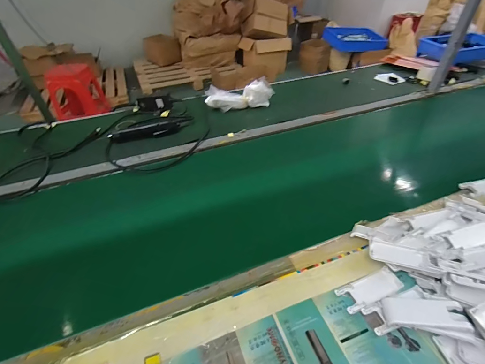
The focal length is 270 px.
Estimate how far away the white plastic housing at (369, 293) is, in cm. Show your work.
Edges: (347, 311), (402, 283)
Actual size ≈ 9.9 cm
Size in pixels = √((402 − 347)² + (311 − 283)²) = 62 px
Depth = focal length × actual size ÷ size in pixels = 270 × 9.9 ÷ 62 = 43.1 cm
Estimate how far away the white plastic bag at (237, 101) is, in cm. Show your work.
Edges: (204, 100), (274, 91)
Actual size ≈ 24.5 cm
Size in pixels = √((274 − 204)² + (100 − 91)²) = 71 px
Depth = focal length × actual size ÷ size in pixels = 270 × 24.5 ÷ 71 = 93.2 cm
